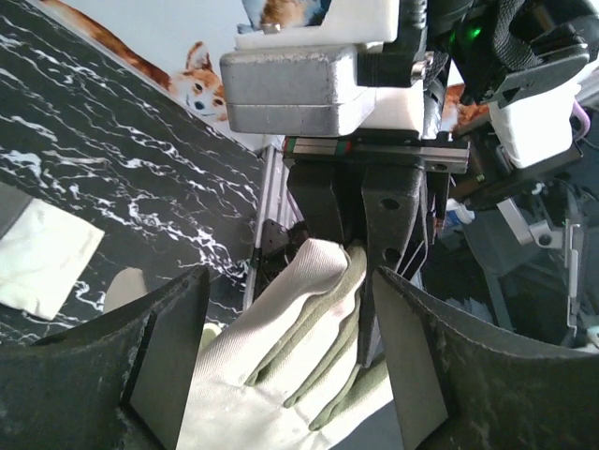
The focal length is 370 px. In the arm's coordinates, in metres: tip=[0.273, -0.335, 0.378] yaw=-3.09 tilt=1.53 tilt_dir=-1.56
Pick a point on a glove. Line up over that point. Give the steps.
Glove: pixel (279, 383)
Going straight down, the gripper lands at: (290, 274)
Error right in the image ≈ 0.033 m (measured parallel to the ground, though from here the point appears left of the landing spot)
Error up in the image ≈ -0.029 m
Image right, in the arm's axes = (cos(yaw), sin(yaw)) = (cos(-3.09), sin(-3.09)) = (-0.999, -0.052)
Image up, in the arm's axes = (-sin(yaw), cos(yaw)) = (0.052, -0.999)
Move = error right × image right + error up × image up = 0.033 × (-0.999, -0.052) + (-0.029) × (0.052, -0.999) = (-0.034, 0.027) m
New position = tip + move = (0.273, -0.335) + (-0.034, 0.027) = (0.239, -0.308) m
Length of the move = √((-0.034)² + 0.027²) = 0.043 m
Lined up before moving (within 0.02 m)? 0.043 ≥ 0.02, so no
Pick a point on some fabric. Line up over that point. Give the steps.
Fabric: pixel (49, 246)
Going straight down, the gripper lands at: (290, 274)
Error right in the image ≈ -0.063 m
Error up in the image ≈ 0.158 m
Image right, in the arm's axes = (cos(yaw), sin(yaw)) = (cos(-3.09), sin(-3.09)) = (-0.999, -0.052)
Image up, in the arm's axes = (-sin(yaw), cos(yaw)) = (0.052, -0.999)
Move = error right × image right + error up × image up = -0.063 × (-0.999, -0.052) + 0.158 × (0.052, -0.999) = (0.071, -0.155) m
New position = tip + move = (0.273, -0.335) + (0.071, -0.155) = (0.344, -0.490) m
Length of the move = √(0.071² + (-0.155)²) = 0.170 m
Lined up before moving (within 0.02 m)? 0.170 ≥ 0.02, so no
